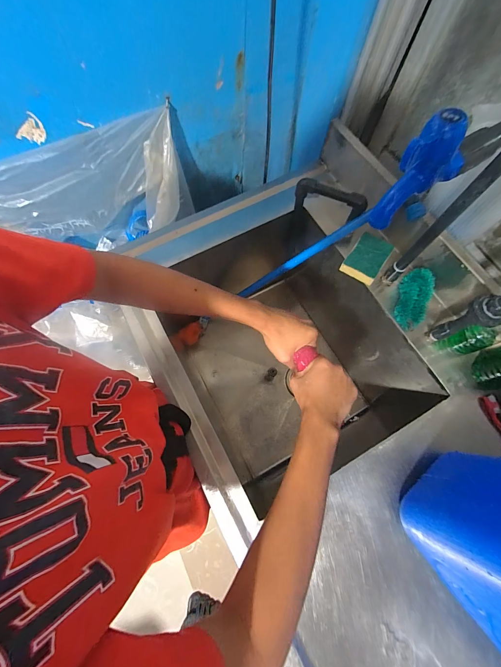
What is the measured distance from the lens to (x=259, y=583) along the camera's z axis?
0.26m

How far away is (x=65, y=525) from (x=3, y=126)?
676 millimetres

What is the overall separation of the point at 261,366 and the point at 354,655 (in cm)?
60.6

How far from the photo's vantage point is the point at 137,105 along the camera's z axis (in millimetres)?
539

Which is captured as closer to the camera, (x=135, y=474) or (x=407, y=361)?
(x=135, y=474)

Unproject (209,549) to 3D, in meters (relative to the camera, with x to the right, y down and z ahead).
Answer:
(-0.171, 0.899, 1.142)

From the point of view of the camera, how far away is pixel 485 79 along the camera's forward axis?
1.517 ft

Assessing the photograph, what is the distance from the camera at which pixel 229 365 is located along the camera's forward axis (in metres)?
0.90

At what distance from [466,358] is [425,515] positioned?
13.36 inches

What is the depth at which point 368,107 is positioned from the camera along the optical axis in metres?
0.62

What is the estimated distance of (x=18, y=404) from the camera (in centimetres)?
21.6

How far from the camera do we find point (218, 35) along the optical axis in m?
0.50

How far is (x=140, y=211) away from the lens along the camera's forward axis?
74.0 centimetres

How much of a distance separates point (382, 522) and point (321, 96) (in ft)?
3.06

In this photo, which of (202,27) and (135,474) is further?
(202,27)

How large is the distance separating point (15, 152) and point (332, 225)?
679mm

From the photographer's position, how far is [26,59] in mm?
441

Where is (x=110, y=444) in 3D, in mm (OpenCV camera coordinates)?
(-150, 119, 294)

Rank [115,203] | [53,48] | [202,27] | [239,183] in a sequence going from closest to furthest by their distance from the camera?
[53,48], [202,27], [115,203], [239,183]

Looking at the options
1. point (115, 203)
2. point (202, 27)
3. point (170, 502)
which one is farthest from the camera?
point (115, 203)

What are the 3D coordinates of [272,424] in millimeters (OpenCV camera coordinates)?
(65, 273, 826)

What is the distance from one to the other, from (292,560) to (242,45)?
31.94 inches

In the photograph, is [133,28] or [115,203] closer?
[133,28]
